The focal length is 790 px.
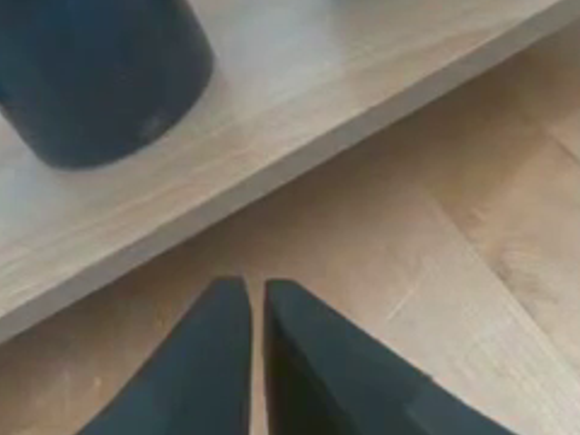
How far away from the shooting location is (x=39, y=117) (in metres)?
0.292

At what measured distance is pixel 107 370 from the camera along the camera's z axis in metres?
0.295

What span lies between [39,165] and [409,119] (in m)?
0.154

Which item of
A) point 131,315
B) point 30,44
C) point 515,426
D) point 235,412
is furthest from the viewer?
point 131,315

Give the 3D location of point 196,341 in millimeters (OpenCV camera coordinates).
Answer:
(-10, 13, 84)

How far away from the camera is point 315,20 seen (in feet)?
1.057

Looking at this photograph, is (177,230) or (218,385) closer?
(218,385)

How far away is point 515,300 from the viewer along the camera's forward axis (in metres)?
0.257

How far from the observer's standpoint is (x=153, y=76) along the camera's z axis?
29.5cm

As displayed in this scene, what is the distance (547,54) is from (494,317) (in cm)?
12.3

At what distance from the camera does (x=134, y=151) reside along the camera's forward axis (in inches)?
12.06

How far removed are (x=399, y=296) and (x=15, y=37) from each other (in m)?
0.159

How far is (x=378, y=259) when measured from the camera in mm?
286

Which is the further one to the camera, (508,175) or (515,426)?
(508,175)

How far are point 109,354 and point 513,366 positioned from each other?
14.6 cm

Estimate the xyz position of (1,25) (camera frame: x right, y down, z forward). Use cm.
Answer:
(-10.0, -6.6, 26.0)

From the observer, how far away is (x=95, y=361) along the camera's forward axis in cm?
30.0

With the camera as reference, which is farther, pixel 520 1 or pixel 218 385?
pixel 520 1

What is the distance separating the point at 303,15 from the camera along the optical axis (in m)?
0.327

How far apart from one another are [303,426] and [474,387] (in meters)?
0.168

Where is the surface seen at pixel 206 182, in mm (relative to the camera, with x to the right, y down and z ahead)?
(-30, -12, 278)

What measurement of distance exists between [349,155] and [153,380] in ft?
0.843

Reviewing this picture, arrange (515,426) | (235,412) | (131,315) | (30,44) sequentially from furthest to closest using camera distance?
(131,315), (30,44), (515,426), (235,412)
